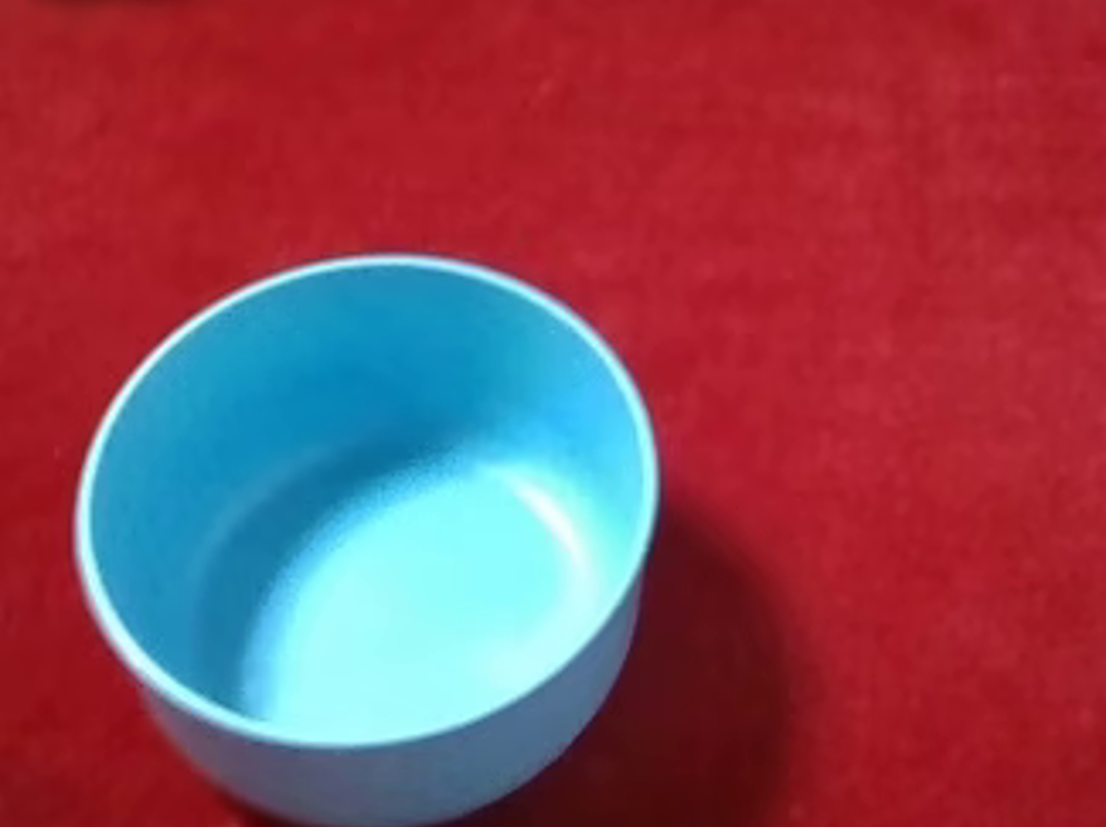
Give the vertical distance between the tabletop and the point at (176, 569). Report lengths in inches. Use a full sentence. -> The point at (176, 569) is 0.7 inches above the tabletop.
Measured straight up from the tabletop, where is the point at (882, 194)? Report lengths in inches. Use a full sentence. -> Measured up from the tabletop, the point at (882, 194) is at 0.0 inches.
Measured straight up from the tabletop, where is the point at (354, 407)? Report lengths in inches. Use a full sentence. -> The point at (354, 407) is 0.8 inches above the tabletop.
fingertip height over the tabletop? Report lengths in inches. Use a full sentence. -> The tool tip's height over the tabletop is 11.5 inches.
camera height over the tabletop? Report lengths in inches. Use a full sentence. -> The camera is 15.8 inches above the tabletop.
